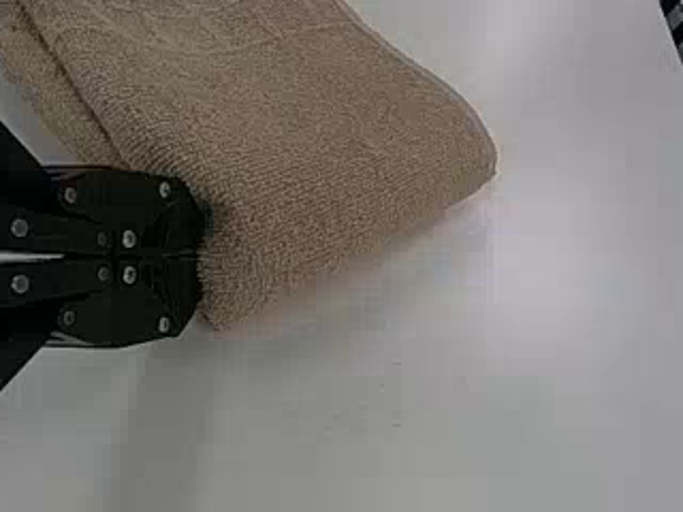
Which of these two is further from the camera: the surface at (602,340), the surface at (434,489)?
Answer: the surface at (602,340)
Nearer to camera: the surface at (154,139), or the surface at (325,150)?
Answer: the surface at (154,139)
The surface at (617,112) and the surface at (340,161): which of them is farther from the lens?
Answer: the surface at (617,112)
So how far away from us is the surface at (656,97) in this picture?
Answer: approx. 40.3 cm
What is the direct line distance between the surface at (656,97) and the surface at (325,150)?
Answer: approx. 35.3 cm
